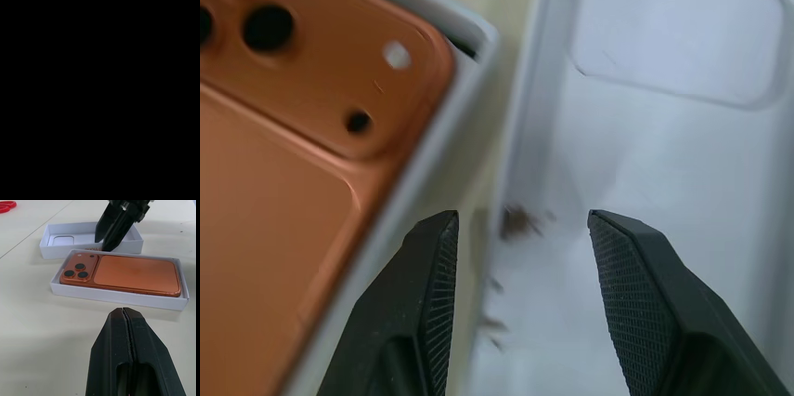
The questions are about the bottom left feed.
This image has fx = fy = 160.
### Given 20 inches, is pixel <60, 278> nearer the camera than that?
Yes

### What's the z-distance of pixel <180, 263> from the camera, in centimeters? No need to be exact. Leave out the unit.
22

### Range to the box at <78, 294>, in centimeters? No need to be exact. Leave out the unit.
21

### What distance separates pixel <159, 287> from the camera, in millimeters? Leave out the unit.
190

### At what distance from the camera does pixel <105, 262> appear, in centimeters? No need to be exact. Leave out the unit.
23

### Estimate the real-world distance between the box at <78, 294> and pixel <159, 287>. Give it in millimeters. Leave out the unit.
102

